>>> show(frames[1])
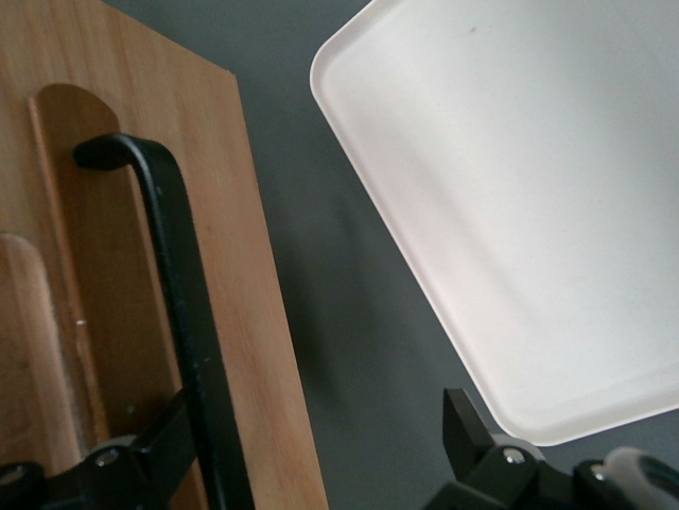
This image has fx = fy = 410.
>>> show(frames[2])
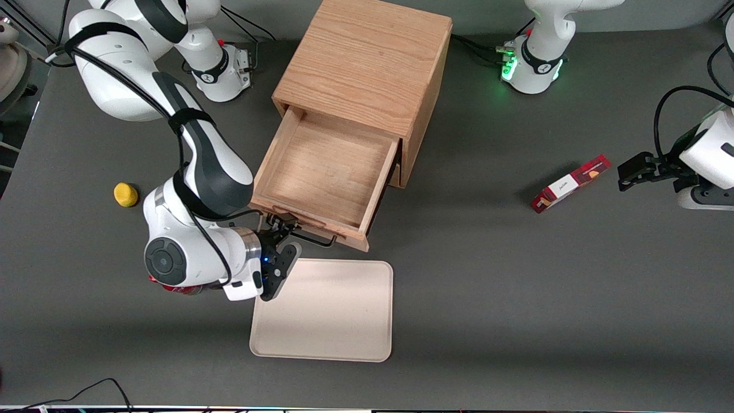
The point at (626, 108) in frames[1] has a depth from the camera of 291 mm.
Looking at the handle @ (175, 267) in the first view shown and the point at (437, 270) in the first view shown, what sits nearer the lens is the handle @ (175, 267) in the first view shown.
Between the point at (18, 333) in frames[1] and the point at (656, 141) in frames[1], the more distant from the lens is the point at (656, 141) in frames[1].
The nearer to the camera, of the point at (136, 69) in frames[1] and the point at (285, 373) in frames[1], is the point at (136, 69) in frames[1].
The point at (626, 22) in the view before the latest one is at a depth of 288 mm.
